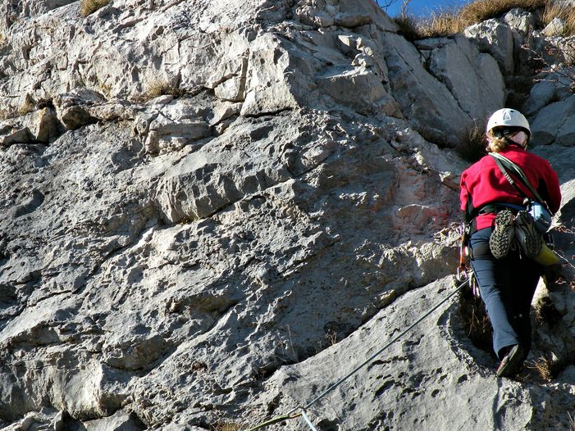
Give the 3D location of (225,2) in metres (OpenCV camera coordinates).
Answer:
(-0.76, -2.59, 7.91)

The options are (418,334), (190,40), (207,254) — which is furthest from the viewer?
(190,40)

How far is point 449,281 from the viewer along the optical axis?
5.38 m

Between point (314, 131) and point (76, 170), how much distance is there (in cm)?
282

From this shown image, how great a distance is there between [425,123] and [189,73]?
276 centimetres

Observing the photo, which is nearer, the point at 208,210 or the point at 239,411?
the point at 239,411

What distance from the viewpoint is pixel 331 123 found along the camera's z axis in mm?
6398

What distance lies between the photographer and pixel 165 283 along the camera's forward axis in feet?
19.7

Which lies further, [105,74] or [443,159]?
[105,74]

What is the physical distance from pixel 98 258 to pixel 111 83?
8.67ft

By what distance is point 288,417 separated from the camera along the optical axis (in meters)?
4.92

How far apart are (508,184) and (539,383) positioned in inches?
59.6

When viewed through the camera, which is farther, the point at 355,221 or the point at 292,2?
the point at 292,2

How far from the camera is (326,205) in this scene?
6009 mm

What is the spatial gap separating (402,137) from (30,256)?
13.1ft

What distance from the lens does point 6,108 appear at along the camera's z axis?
873 centimetres

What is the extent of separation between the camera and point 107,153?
23.8 feet

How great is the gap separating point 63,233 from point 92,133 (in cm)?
147

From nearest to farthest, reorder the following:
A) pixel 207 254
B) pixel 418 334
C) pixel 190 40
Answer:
pixel 418 334, pixel 207 254, pixel 190 40

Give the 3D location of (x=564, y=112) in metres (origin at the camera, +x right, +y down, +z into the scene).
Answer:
(3.29, -1.22, 7.74)

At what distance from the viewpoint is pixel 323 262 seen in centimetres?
578

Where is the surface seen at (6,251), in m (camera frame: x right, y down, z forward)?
(-2.97, 0.38, 6.83)

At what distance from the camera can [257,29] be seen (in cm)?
728
